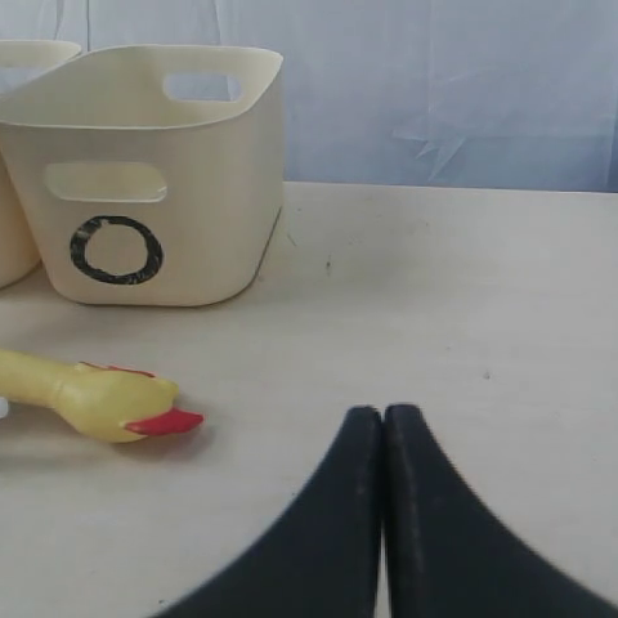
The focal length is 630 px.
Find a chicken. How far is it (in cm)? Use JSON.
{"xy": [111, 404], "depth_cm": 34.7}
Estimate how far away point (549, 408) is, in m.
0.399
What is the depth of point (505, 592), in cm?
6.1
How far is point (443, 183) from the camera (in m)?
0.814
